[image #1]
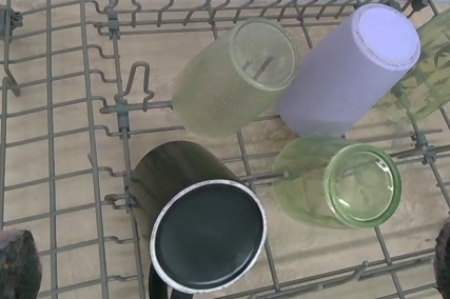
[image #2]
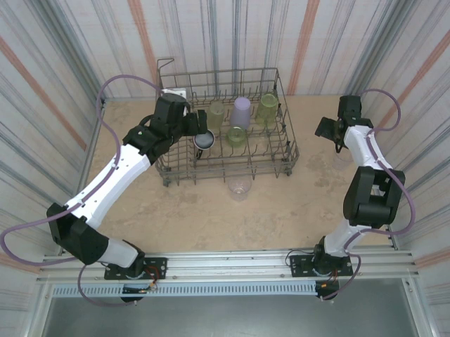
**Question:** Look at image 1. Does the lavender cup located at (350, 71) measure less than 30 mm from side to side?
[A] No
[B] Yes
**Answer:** [A]

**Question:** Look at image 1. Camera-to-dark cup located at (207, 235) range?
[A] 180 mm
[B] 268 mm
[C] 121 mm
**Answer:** [B]

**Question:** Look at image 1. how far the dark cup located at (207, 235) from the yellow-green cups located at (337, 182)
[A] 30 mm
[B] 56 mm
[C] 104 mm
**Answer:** [C]

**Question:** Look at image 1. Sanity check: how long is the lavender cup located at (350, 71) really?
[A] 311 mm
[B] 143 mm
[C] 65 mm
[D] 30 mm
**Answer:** [B]

